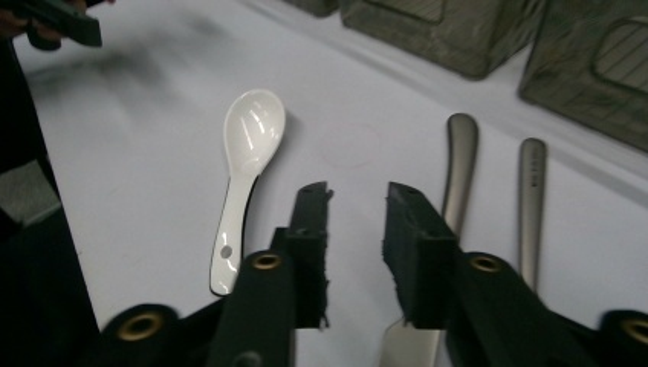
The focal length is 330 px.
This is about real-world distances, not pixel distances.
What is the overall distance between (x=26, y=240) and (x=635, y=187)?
441 mm

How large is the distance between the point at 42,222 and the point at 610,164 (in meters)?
0.445

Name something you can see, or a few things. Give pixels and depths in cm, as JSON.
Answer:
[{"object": "silver metal table knife", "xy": [459, 164], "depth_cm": 18.3}]

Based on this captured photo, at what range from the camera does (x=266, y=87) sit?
10.54 inches

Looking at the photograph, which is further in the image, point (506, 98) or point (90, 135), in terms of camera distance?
point (90, 135)

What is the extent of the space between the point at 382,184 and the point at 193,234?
0.111m

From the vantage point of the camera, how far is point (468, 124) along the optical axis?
0.198 metres

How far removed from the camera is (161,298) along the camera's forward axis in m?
0.167

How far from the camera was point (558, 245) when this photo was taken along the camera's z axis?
0.150 meters

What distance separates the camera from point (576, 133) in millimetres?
186

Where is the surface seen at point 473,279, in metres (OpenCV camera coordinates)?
(0.029, 0.018, 0.064)

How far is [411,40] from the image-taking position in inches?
9.78

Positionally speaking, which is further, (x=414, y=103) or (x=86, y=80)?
(x=86, y=80)

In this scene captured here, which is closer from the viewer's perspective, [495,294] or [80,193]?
[495,294]

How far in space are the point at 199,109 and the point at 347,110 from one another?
0.396ft

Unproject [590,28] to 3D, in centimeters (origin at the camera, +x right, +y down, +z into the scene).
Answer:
(12.8, -7.4, 15.8)

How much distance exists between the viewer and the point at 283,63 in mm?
286

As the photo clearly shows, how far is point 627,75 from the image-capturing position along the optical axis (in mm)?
157
